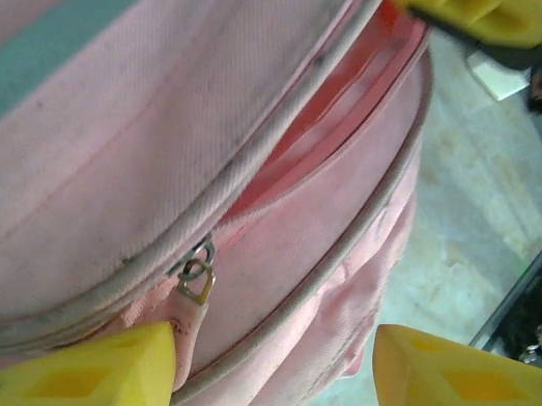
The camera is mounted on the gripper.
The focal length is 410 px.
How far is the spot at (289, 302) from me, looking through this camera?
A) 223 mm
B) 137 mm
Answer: B
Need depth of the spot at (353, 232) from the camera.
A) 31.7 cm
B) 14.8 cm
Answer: B
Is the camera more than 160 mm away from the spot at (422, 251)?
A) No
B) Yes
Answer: B
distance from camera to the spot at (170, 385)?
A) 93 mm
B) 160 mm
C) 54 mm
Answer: A
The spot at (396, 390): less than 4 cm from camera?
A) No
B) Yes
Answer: A
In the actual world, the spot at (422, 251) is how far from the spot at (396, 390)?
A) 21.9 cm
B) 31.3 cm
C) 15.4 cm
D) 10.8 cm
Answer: B
